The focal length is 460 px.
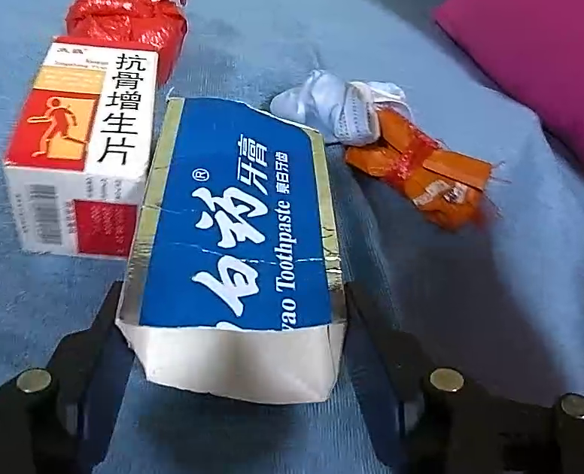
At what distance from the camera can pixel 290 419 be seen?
0.473 feet

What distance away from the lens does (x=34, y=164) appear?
0.399 ft

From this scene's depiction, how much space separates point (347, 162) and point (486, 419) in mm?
164

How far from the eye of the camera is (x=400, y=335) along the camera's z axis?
0.101m

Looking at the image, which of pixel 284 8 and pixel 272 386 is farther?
pixel 284 8

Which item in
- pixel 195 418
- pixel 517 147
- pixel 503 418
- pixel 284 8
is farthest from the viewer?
pixel 284 8

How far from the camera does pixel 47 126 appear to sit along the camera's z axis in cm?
13.2

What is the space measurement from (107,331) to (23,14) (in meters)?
0.259

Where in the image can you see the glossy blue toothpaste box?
(235,237)

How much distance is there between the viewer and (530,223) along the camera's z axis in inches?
10.08

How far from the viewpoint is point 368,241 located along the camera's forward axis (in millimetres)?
200

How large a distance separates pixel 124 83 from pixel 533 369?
0.717ft

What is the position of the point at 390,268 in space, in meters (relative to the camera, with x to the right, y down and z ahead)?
(0.043, 0.014, 0.197)

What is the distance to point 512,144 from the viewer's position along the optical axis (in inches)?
11.79

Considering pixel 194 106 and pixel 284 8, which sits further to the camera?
pixel 284 8

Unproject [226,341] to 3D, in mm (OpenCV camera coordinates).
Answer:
(-14, 24, 101)

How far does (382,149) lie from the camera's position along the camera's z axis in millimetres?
216

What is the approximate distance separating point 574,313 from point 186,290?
0.743 ft
